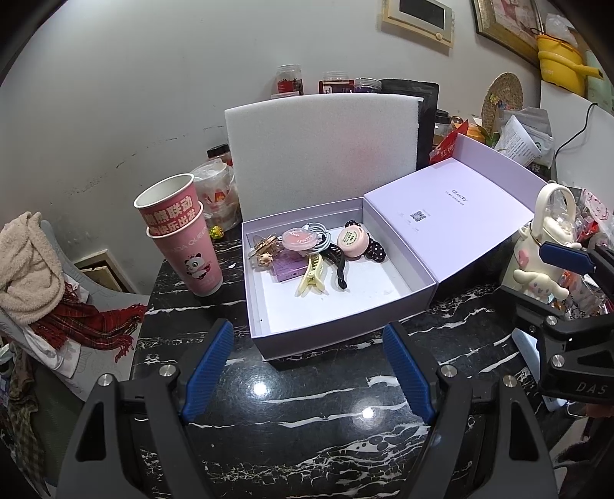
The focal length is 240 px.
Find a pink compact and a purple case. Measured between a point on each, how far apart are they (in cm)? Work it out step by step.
Pink compact: at (352, 240), depth ~ 35.4 cm
Purple case: at (288, 264), depth ~ 35.2 cm
Difference across the image ~ 10.4 cm
Depth difference = 35.4 - 35.2 = 0.2 cm
Distance = sqrt(difference across the image**2 + depth difference**2) = sqrt(10.4**2 + 0.2**2) = 10.4 cm
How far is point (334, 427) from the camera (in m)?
0.197
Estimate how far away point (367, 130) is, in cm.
34.9
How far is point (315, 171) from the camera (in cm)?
39.4
